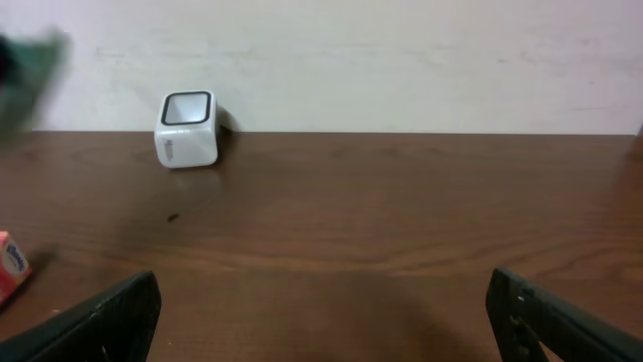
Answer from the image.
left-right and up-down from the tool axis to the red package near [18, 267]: left by 283 mm, then down by 131 mm
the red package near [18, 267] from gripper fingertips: 355 mm
